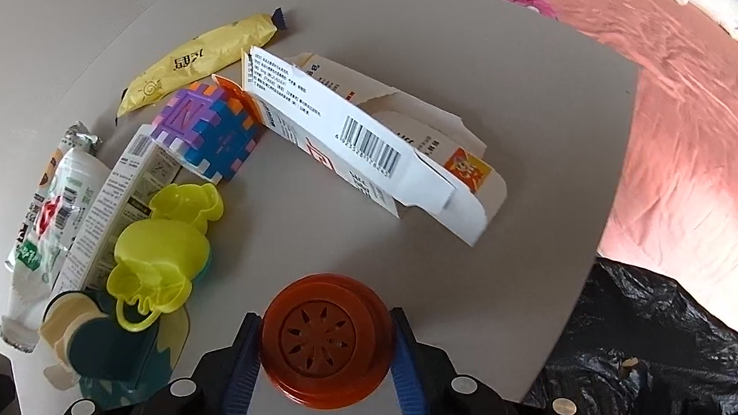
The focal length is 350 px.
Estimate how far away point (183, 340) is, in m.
0.158
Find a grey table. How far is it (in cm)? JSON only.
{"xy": [523, 92], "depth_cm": 15.8}
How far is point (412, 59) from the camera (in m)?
0.183
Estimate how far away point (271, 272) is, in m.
0.159
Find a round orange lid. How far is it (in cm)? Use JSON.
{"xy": [327, 346], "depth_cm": 9.7}
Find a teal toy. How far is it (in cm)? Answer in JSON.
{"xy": [115, 352], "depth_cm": 14.1}
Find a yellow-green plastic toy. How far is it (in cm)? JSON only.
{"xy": [160, 256], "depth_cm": 14.1}
